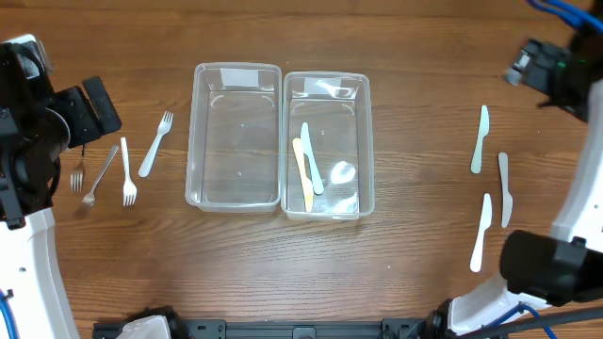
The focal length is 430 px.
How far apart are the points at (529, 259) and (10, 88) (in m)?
0.546
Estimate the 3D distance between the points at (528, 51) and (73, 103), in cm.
62.0
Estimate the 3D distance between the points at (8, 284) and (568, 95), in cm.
67.5
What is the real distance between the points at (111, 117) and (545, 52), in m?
0.596
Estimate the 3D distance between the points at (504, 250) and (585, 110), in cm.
24.8
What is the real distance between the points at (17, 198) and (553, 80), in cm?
63.9
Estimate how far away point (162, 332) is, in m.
0.651
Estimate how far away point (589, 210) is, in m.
0.432
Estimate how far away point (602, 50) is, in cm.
44.8
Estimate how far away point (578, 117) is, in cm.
63.0
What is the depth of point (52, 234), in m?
0.382
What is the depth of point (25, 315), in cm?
34.5
